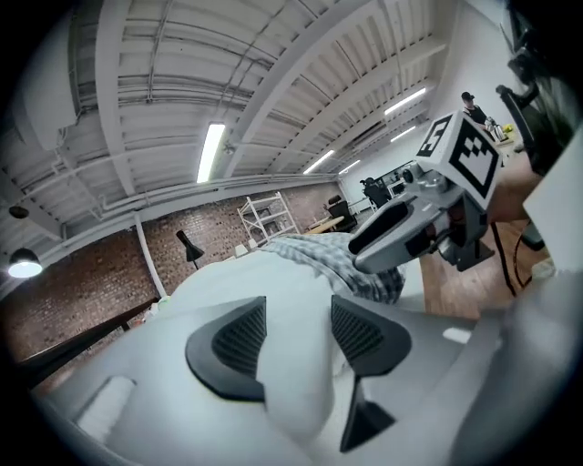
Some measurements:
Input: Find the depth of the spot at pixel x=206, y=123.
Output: around 1.56m
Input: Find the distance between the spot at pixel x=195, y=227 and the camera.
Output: around 2.48m
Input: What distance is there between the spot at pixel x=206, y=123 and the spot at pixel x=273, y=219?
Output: around 2.68m
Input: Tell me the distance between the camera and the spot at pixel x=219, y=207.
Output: around 2.97m
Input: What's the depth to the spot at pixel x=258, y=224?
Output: around 3.03m
